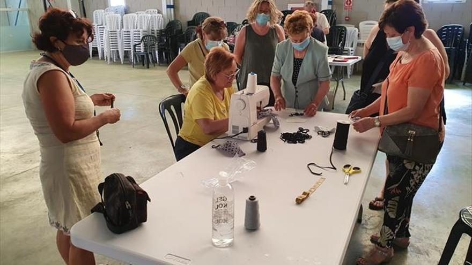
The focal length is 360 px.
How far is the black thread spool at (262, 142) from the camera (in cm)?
188.5
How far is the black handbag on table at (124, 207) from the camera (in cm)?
118.1
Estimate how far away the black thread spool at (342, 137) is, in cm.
189.2
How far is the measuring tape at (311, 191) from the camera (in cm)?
142.7
